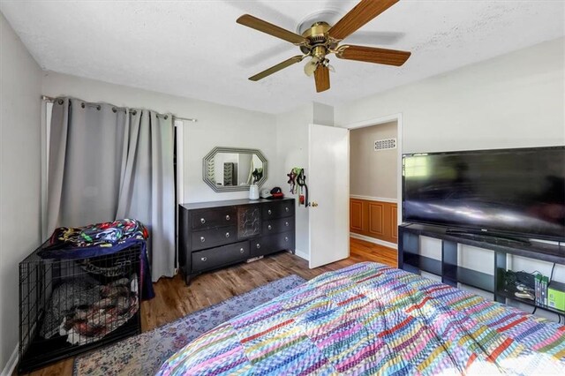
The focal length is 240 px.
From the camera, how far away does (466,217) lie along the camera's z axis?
208 cm

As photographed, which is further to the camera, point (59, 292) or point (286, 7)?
point (59, 292)

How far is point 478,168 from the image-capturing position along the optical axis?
2.01 m

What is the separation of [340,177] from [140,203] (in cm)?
257

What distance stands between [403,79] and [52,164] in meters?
3.68

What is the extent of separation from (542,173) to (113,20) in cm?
323

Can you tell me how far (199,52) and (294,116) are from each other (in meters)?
1.89

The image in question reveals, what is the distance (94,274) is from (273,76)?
2679mm

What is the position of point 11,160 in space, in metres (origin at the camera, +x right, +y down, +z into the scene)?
(-1.86, -0.19, 1.62)

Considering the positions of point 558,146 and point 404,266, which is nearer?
point 558,146

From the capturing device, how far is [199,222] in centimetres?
281

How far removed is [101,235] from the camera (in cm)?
216

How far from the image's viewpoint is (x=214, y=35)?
174 cm

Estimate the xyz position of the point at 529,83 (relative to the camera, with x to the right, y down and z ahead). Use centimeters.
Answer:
(202, -86, 193)

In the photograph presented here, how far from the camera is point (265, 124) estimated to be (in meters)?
3.88

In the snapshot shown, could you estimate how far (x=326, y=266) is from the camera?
3291 millimetres

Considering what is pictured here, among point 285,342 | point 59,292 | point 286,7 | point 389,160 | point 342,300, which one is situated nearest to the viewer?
point 285,342

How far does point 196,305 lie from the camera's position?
2348mm

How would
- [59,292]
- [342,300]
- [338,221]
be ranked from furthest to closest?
[338,221] > [59,292] > [342,300]

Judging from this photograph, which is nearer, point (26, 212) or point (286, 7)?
point (286, 7)

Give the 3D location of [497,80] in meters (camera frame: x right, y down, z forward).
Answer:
(1.90, -0.95, 2.08)

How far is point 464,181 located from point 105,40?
10.4 feet

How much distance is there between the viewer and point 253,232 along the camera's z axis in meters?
3.28
